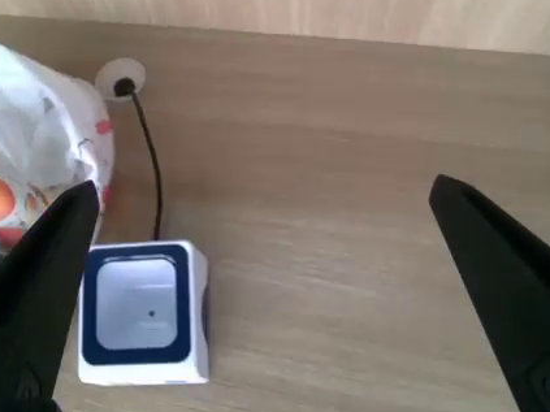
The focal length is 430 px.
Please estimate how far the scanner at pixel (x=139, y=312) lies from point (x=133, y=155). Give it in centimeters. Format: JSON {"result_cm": 18.5}
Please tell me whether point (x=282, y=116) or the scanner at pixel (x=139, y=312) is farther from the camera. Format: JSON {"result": "point (x=282, y=116)"}
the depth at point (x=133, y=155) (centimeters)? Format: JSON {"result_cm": 43.1}
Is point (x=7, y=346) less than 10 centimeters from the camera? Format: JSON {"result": true}
